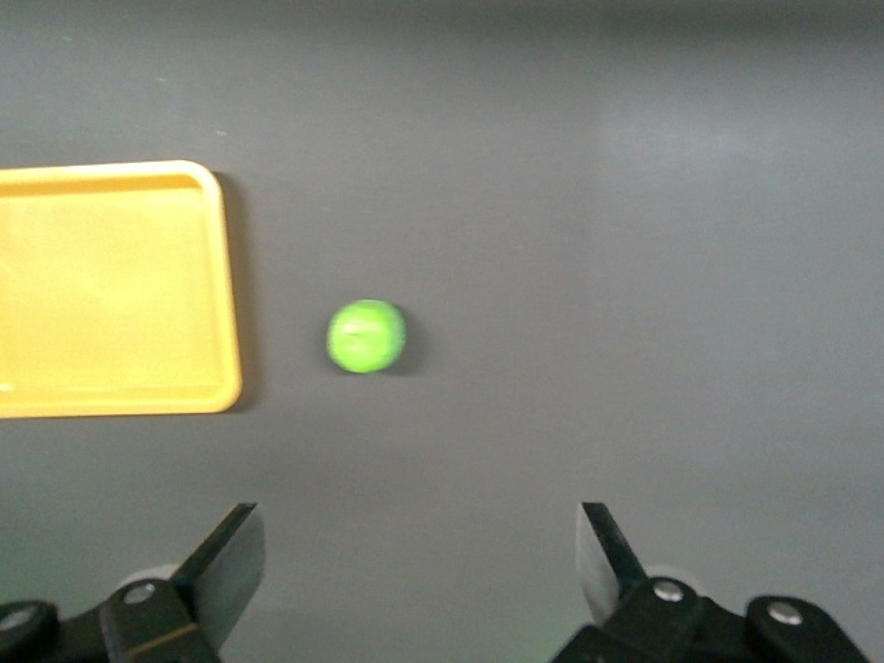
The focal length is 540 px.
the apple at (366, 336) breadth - 8 cm
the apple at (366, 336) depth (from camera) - 51 cm
